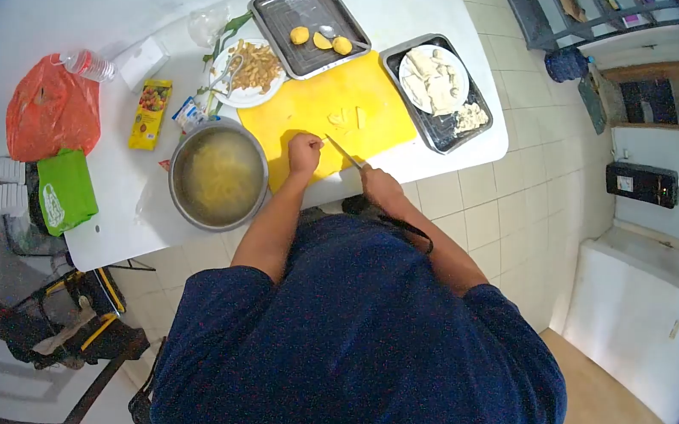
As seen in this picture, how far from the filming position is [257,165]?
2.242ft

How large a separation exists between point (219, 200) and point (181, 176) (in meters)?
0.128

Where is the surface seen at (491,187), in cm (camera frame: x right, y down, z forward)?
(103.2, -16.7, 156.7)

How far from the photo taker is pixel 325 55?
25.96 inches

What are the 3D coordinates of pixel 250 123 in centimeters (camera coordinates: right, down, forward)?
(-24.4, -24.5, 66.6)

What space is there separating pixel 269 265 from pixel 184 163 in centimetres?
45.0

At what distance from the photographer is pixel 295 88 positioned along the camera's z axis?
650mm

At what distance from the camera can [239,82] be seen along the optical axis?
2.076 feet

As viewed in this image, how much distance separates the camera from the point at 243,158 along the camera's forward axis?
66.8 cm

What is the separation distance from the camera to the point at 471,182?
60.94 inches

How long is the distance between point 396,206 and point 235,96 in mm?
526

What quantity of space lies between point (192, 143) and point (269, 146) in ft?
0.713

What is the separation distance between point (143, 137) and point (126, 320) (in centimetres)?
164.9

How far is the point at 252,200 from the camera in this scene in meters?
0.695

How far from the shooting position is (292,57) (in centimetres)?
63.8

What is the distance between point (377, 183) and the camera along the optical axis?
1.930 feet

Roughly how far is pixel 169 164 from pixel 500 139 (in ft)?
3.384

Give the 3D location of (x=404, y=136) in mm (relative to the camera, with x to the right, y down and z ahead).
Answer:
(188, -217, 722)
